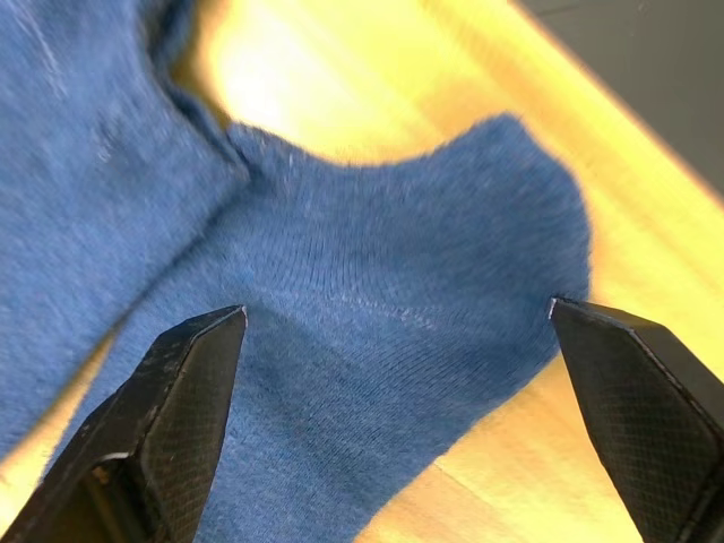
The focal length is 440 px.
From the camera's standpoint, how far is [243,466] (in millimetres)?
119

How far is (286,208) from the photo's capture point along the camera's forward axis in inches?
4.15

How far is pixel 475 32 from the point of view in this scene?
10.4 centimetres

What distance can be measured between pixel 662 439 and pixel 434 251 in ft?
0.183

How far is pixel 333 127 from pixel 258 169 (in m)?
0.020

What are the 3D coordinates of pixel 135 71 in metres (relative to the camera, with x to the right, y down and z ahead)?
(-0.048, -0.042, 0.094)

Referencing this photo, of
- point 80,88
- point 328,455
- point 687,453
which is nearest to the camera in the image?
point 687,453

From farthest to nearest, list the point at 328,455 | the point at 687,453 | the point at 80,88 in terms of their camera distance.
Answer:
the point at 328,455, the point at 80,88, the point at 687,453

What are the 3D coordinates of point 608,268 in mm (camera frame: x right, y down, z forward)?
(61, 0, 110)

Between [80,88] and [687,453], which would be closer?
[687,453]

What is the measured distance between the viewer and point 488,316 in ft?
0.351

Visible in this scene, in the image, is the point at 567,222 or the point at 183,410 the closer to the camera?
the point at 183,410

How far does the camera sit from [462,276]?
10.6 centimetres

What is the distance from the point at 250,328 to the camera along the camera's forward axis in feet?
0.367

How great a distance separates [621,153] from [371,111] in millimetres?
60

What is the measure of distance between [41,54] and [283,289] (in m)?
0.073

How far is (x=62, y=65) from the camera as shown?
0.096 metres

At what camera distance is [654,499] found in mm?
68

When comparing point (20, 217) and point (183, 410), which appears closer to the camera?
point (183, 410)

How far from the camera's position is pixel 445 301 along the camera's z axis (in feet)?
0.350

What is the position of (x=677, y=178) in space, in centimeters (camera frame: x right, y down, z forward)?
(7.6, -2.2, 10.8)

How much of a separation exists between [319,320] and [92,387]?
0.064 m

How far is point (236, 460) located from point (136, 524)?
0.061 m
